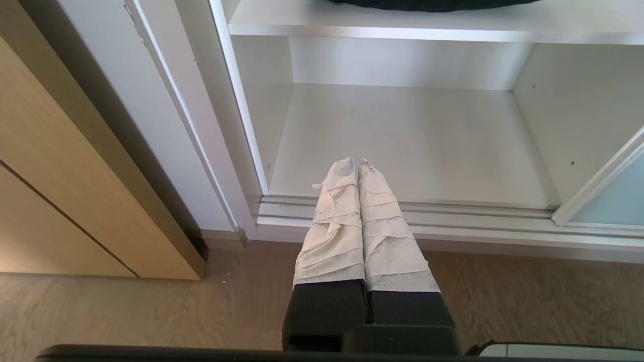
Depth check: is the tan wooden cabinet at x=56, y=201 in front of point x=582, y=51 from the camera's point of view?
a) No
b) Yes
b

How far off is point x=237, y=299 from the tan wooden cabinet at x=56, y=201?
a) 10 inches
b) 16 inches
b

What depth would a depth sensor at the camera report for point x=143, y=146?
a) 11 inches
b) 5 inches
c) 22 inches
c

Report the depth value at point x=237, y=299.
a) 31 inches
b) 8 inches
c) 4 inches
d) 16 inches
a

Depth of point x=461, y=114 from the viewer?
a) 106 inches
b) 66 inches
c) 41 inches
c

